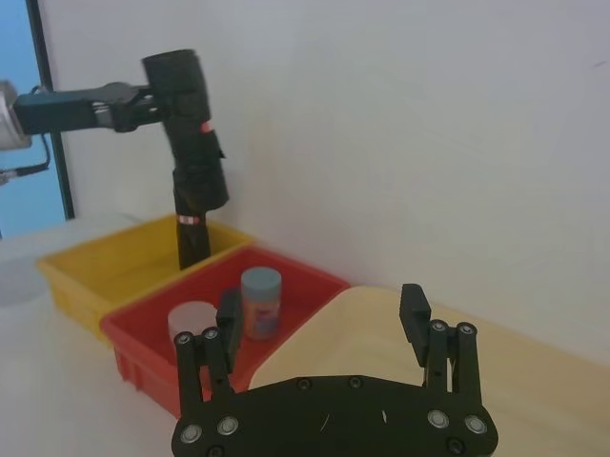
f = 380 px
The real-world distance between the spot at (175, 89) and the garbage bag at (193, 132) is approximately 4.8 centimetres.
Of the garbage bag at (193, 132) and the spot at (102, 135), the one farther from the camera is the spot at (102, 135).
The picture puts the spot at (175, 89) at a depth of 37.3 centimetres.
